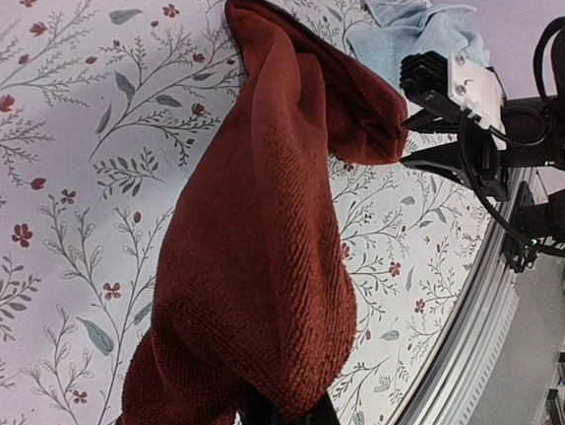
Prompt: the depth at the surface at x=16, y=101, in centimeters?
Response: around 19.6 centimeters

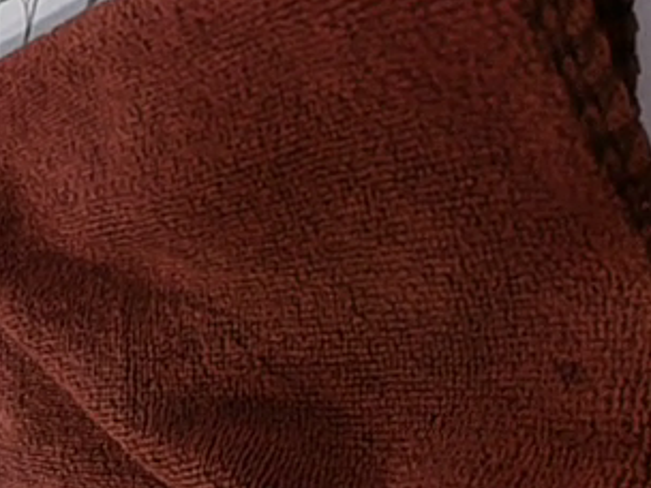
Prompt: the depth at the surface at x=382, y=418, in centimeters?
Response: around 10.0 centimeters

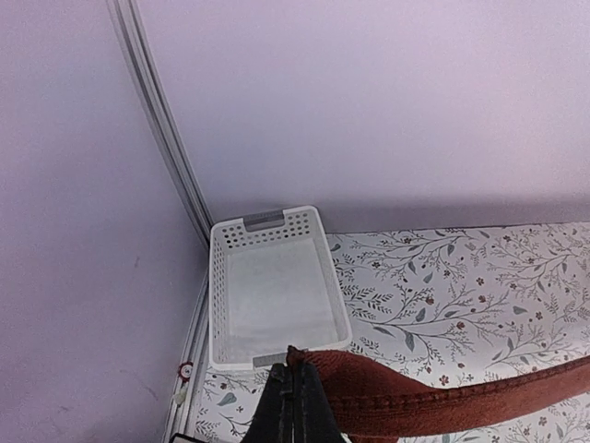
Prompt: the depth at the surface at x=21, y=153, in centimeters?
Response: around 23.1 centimeters

